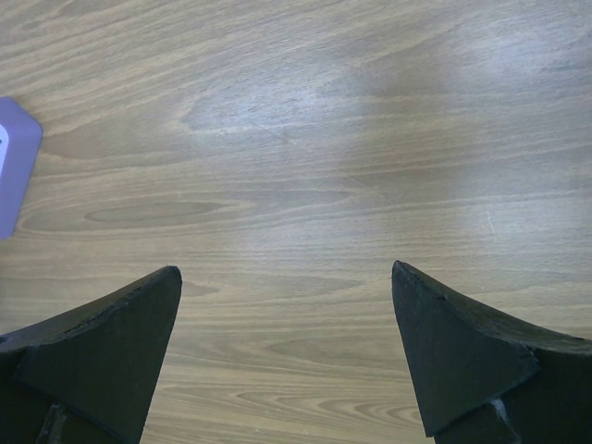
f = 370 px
**Question:** Which one is deeper in the image, the surface at (x=429, y=104) or the surface at (x=218, y=242)?
**Answer:** The surface at (x=218, y=242).

**Question:** How far away from the viewer does the surface at (x=555, y=230) sit? In cm, please. No need to be exact. Write numbers in words.
**Answer:** Twenty-three centimetres.

**Question:** Quick one: depth of the surface at (x=545, y=122)? In cm, please. No need to be exact. Write numbers in words.
**Answer:** Twenty-one centimetres.

**Question:** Report the depth value at the surface at (x=391, y=150). In cm, please. No need to be exact. Write numbers in words.
**Answer:** Twenty-four centimetres.

**Question:** How far is the surface at (x=204, y=49) from me, looking through this camera? In cm, please. No need to be exact. Write numbers in words.
**Answer:** Twenty-six centimetres.

